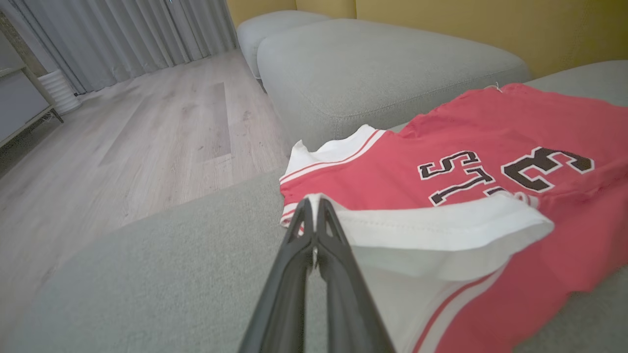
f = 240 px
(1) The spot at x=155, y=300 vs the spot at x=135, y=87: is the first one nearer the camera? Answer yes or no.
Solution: Yes
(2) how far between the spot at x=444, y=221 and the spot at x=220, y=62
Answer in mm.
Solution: 3011 mm
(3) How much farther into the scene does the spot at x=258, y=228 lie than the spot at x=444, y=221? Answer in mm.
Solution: 123 mm
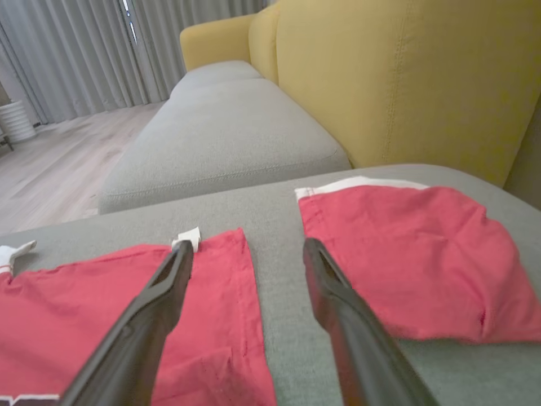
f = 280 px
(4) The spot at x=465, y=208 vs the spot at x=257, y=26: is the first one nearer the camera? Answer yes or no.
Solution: Yes
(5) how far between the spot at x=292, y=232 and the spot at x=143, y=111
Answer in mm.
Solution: 3178 mm
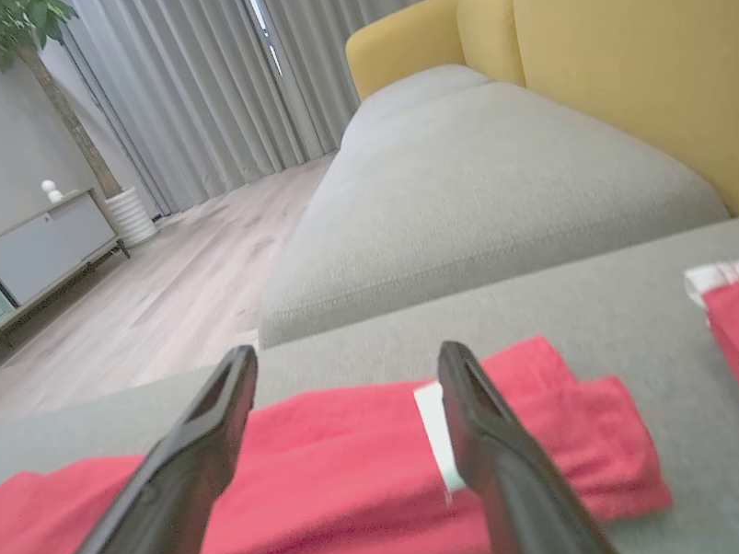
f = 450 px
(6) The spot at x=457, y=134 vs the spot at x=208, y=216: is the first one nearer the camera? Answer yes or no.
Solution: Yes
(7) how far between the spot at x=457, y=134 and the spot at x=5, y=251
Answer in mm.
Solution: 2226 mm
